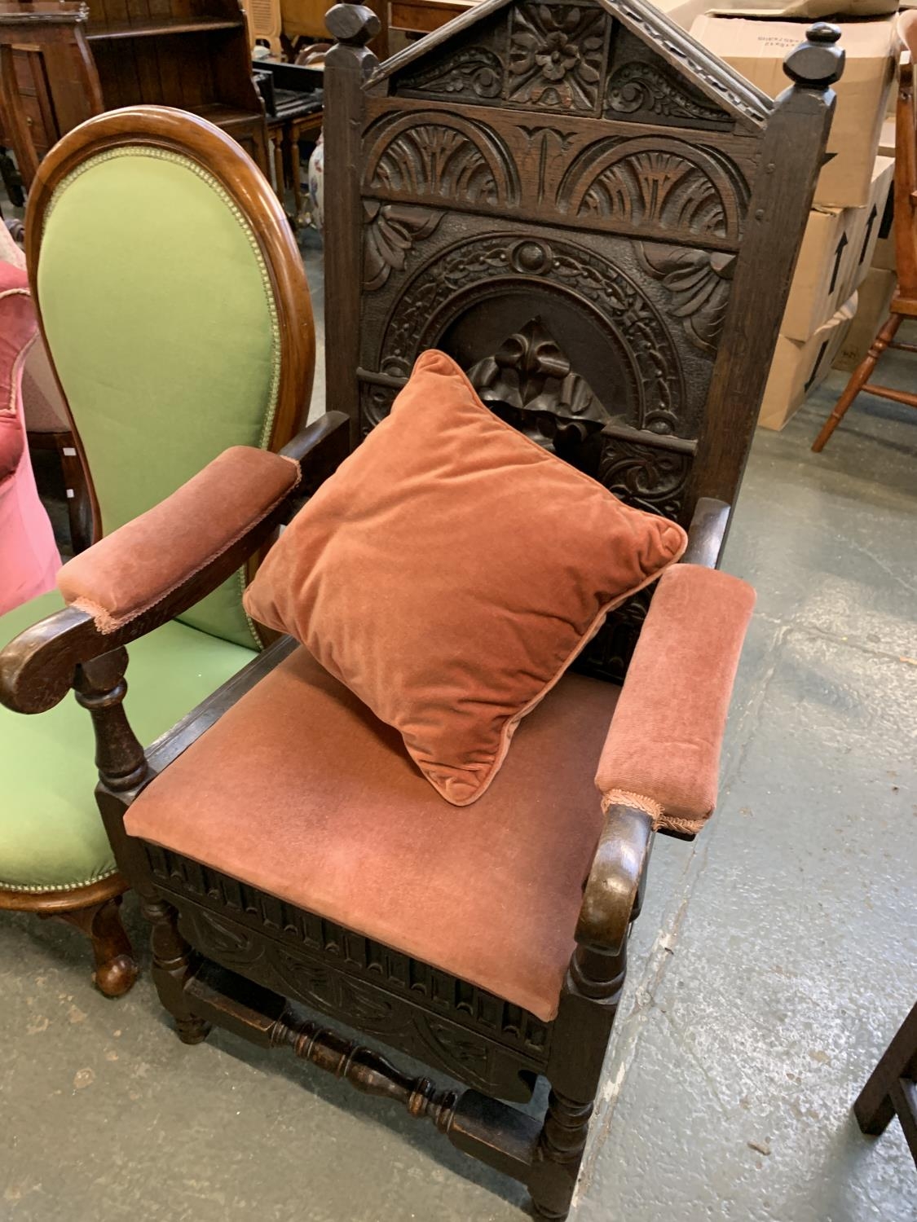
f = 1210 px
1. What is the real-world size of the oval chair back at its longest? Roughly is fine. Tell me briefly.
close to 0.7 m
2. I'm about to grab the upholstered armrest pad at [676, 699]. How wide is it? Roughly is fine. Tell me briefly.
My estimate is 0.1 m.
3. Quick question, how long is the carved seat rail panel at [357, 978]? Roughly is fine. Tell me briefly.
Roughly 0.5 m.
